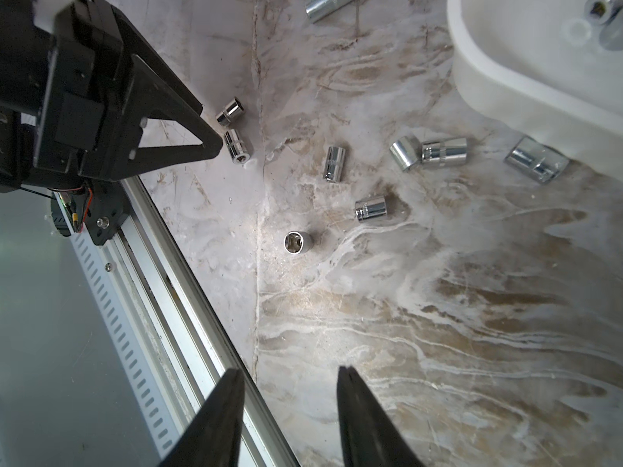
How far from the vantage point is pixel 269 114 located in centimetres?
23.6

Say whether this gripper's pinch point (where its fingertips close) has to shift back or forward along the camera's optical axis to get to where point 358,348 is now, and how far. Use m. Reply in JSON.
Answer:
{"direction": "forward", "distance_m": 0.111}

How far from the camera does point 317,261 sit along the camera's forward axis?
218 mm

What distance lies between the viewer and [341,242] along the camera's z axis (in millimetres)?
212

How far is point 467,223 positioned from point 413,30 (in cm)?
13.7

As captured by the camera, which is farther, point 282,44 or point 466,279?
point 282,44

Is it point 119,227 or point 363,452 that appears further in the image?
point 119,227

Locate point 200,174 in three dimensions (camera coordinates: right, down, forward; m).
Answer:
(-0.115, -0.057, 0.262)

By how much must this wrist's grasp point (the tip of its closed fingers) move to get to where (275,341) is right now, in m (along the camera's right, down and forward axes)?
(-0.026, 0.039, 0.134)

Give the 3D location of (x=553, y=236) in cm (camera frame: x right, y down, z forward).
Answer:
(14.5, 0.2, 17.0)

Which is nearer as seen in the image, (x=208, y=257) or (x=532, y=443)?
(x=532, y=443)

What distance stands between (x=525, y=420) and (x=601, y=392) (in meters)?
0.041

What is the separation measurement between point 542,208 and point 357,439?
0.176 metres

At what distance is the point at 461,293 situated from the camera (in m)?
0.185

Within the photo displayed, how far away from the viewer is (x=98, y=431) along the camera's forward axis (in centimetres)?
30.3

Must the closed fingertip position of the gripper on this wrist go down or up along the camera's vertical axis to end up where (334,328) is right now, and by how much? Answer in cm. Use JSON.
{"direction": "down", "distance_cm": 2.1}

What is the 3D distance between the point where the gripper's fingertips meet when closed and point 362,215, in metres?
0.125

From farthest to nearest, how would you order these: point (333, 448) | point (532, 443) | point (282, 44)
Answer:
point (282, 44)
point (333, 448)
point (532, 443)

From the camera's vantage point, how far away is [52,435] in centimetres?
33.5

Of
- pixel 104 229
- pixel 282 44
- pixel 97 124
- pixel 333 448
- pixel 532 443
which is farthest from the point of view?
pixel 104 229

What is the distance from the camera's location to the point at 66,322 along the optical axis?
1.087 ft

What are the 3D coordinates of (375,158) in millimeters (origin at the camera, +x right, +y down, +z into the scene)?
(48, -54, 205)

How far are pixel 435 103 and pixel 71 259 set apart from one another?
0.453 metres

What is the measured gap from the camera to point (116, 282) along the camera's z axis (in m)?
0.298

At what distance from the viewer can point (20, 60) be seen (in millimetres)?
110

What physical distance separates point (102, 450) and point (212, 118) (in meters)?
0.388

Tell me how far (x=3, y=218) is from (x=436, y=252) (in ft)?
2.096
